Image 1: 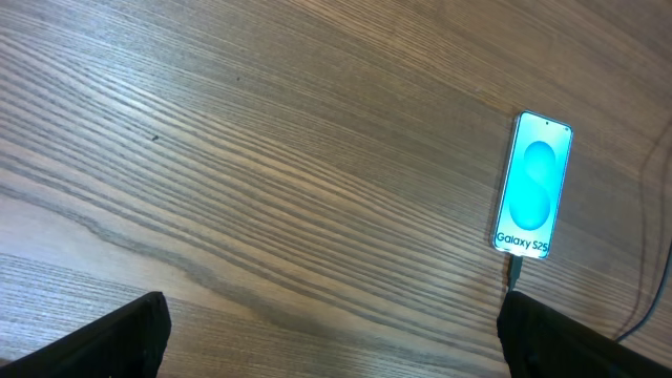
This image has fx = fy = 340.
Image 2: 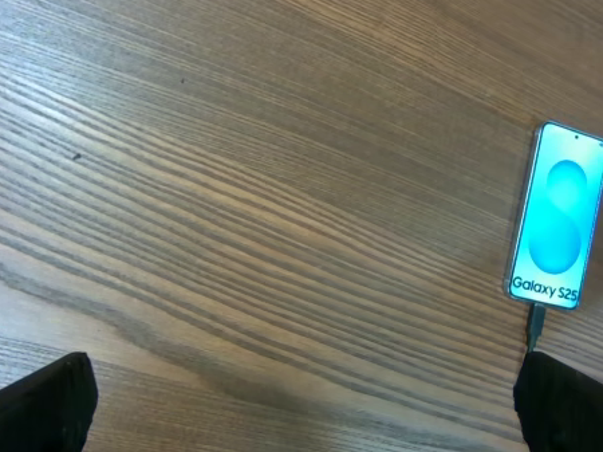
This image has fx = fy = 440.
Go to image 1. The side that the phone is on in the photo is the right.
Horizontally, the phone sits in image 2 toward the right.
